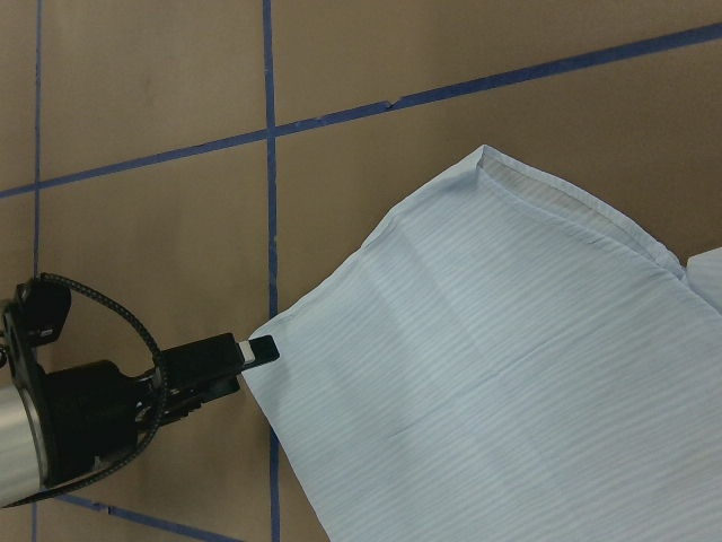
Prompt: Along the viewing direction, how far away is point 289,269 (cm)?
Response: 48.4 cm or so.

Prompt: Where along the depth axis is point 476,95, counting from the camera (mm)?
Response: The camera is 403 mm from point 476,95.

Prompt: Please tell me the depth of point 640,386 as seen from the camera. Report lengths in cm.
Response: 34.3 cm, roughly.

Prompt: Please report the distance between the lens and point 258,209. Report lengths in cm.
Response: Estimated at 50.4 cm.

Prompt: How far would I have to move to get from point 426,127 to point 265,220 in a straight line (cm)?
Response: Roughly 17.8 cm.

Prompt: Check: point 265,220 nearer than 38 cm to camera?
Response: nope

